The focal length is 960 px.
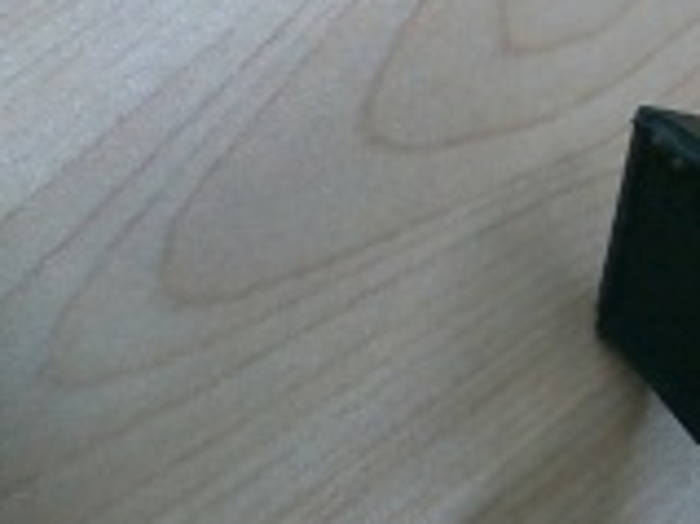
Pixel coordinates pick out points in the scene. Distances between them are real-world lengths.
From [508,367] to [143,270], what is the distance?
0.04m

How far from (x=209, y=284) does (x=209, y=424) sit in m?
0.01

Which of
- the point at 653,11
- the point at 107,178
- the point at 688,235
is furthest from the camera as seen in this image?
the point at 653,11

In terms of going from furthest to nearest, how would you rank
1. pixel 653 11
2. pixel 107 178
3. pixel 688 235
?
pixel 653 11 > pixel 107 178 > pixel 688 235

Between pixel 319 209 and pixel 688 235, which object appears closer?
pixel 688 235

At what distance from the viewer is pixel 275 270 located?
0.340ft

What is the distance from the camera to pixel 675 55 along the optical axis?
0.12 meters

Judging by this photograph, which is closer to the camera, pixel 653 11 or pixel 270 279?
pixel 270 279

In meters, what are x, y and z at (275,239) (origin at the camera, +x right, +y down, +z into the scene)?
(-0.008, -0.002, 0.105)

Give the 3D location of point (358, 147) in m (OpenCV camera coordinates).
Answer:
(0.001, -0.013, 0.111)

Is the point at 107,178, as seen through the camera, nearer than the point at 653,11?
Yes

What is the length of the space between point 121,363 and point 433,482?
0.03 m

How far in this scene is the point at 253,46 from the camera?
0.371 ft

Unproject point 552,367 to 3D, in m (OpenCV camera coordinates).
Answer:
(0.020, 0.011, 0.106)

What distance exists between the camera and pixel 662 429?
0.346 ft

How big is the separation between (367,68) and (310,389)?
39 millimetres

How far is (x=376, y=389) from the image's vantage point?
3.99 inches

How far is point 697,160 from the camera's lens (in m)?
0.08

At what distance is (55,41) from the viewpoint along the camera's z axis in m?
0.11

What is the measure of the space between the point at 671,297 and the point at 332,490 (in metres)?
0.04

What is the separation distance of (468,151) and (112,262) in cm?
4.2

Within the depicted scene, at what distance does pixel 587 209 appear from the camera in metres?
0.11

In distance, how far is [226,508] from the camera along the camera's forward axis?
9.4 cm
